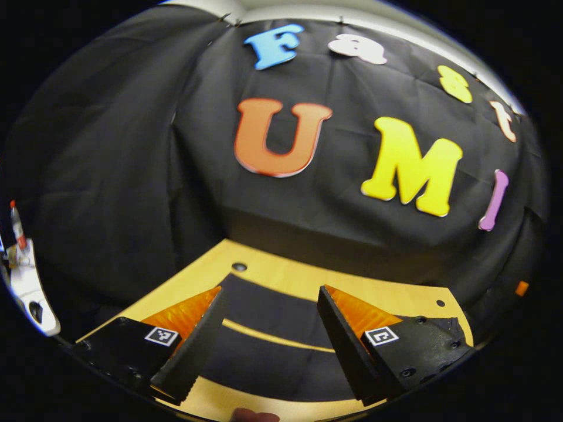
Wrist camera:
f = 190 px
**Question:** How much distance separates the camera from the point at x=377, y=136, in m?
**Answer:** 0.462 metres.

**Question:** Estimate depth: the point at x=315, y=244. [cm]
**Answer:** It's 58.8 centimetres away.

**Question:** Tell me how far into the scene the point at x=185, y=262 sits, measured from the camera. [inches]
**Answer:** 27.8 inches or so.

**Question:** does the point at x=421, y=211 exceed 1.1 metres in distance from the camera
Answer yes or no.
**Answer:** no

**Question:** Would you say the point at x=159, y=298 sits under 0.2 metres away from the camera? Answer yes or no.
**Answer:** no

